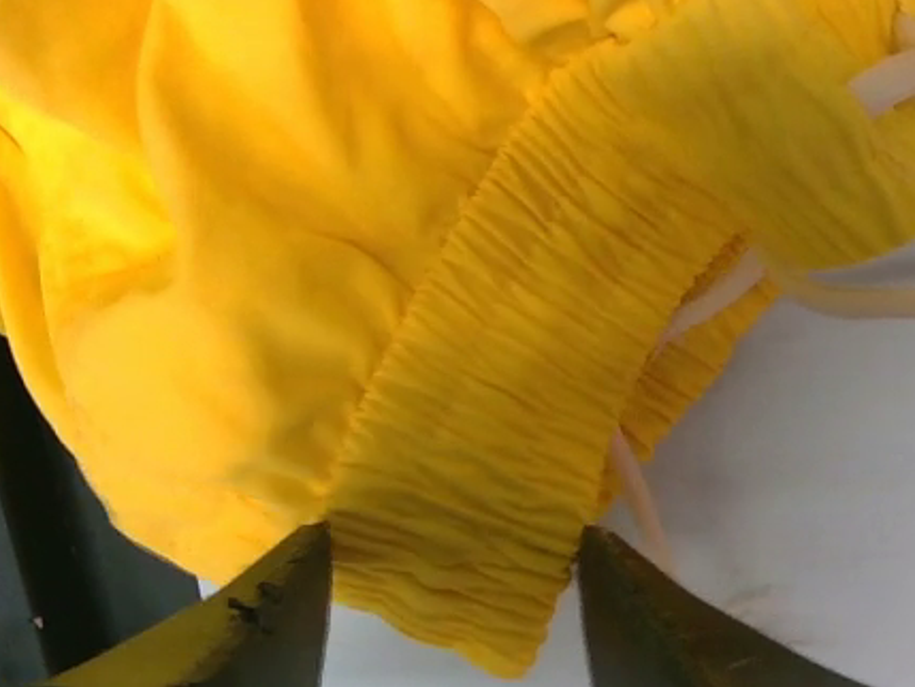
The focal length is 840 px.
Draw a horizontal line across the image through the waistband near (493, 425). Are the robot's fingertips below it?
Yes.
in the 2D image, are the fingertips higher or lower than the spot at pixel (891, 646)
In the 2D image, the fingertips appear higher than the spot at pixel (891, 646).
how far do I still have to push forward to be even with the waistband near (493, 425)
1.3 centimetres more.
